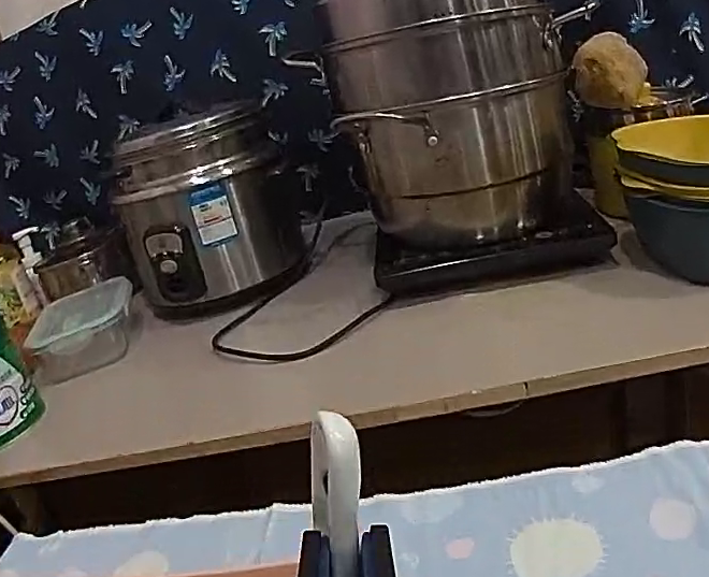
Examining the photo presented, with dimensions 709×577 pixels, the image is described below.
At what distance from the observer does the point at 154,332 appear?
0.892 m

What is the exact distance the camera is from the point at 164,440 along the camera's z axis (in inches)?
23.95

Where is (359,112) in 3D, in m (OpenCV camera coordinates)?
(0.006, -0.201, 0.739)

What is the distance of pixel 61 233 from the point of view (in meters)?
1.079

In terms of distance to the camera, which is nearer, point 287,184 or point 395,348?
point 395,348

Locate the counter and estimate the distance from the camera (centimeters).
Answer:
(451, 354), 62.8 centimeters

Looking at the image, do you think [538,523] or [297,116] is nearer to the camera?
[538,523]

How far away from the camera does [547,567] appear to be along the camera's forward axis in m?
0.379

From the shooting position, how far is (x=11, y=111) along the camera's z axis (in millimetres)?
1091

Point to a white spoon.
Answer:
(335, 466)

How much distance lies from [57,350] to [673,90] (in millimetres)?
926

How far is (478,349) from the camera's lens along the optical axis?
62.7cm

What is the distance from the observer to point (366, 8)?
0.678m

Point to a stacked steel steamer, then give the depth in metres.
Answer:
[451,96], 0.679 metres

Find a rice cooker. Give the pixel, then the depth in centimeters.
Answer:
(204, 214), 83.6 centimeters

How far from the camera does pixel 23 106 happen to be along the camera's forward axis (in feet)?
3.571

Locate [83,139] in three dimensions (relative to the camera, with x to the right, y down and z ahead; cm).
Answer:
(-48.3, -28.1, 111.4)

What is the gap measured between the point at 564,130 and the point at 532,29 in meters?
0.131

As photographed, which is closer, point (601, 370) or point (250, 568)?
point (250, 568)

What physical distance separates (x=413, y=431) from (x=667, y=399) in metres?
0.301

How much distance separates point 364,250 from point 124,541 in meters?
0.590
